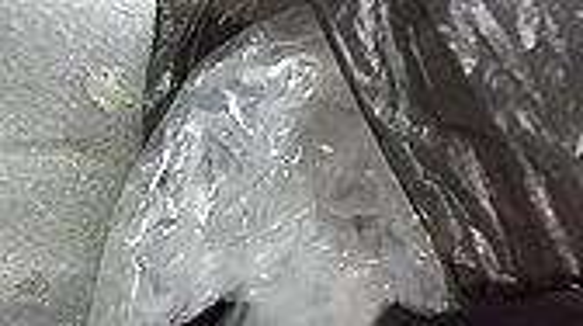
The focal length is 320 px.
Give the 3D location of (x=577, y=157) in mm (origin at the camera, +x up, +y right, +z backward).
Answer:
(2, 84, -92)

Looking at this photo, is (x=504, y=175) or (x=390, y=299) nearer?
(x=504, y=175)

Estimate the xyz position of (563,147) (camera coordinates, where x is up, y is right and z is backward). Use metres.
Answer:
(0.004, 0.069, -0.080)

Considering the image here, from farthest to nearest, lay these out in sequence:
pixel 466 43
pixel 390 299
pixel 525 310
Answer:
1. pixel 390 299
2. pixel 466 43
3. pixel 525 310

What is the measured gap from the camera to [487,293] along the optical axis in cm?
9.0

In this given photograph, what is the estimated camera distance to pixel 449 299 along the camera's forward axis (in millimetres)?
103

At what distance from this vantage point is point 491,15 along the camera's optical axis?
8.6 cm

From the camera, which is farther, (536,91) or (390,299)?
(390,299)

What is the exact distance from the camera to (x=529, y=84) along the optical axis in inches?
3.31

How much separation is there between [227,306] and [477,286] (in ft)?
0.26

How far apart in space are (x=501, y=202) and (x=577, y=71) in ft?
0.16

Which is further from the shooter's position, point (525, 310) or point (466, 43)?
point (466, 43)

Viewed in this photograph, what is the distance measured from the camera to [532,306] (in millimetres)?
67

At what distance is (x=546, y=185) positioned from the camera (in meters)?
0.08

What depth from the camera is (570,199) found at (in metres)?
0.08

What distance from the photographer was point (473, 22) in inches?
3.39

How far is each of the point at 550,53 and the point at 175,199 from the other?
0.15 m

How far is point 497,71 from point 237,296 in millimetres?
118

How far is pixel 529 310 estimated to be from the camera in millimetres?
67

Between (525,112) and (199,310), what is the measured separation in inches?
5.55

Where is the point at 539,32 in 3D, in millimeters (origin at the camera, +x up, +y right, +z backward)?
(35, 67, -84)

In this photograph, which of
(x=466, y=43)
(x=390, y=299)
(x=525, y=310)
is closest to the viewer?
(x=525, y=310)
